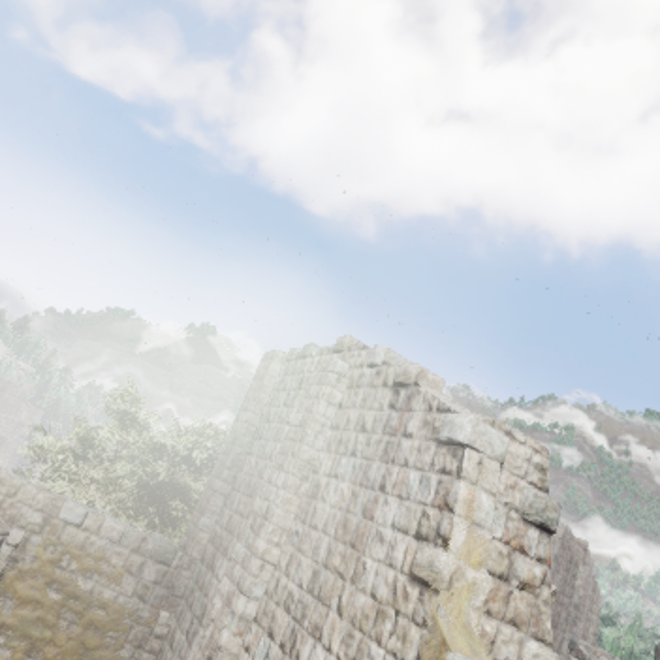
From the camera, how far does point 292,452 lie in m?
13.5

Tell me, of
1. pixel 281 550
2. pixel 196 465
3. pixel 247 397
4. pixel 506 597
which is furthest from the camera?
pixel 196 465

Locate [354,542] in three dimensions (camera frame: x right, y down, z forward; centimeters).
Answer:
(39, 344, 1051)

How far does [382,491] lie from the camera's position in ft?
34.3

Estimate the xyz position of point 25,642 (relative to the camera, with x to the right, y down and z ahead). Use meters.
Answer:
(-7.27, 7.33, 15.39)

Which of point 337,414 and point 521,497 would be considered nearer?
point 521,497

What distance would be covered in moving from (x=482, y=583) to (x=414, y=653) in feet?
3.95

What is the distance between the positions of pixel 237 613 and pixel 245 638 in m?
0.46

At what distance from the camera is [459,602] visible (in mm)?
8196

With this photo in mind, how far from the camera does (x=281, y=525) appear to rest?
503 inches

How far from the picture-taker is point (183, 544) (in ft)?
58.2

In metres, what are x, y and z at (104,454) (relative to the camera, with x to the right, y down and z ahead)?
(-8.55, 4.60, 23.48)

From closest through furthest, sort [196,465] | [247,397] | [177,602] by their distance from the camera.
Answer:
[177,602] → [247,397] → [196,465]

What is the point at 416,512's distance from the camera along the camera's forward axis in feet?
30.9

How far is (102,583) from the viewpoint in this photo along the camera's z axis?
53.1 ft

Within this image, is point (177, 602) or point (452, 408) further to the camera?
point (177, 602)

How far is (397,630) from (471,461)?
2.39 meters

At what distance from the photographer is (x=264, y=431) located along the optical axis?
17.1 m

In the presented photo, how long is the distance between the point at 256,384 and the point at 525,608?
1085 centimetres

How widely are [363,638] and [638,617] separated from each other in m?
51.2

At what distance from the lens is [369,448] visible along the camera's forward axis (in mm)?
11516

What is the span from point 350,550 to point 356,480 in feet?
4.13

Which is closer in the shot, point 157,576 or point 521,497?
point 521,497
